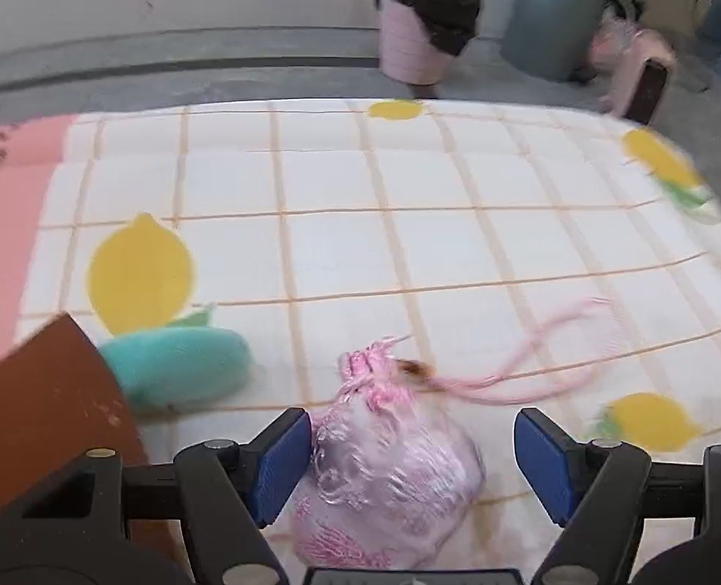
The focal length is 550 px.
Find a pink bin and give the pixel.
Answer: (415, 28)
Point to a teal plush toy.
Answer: (184, 363)
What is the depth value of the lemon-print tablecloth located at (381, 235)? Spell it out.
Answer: Two hundred forty-two millimetres.
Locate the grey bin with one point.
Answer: (563, 2)
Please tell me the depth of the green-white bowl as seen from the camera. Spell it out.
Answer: Green-white bowl not visible.
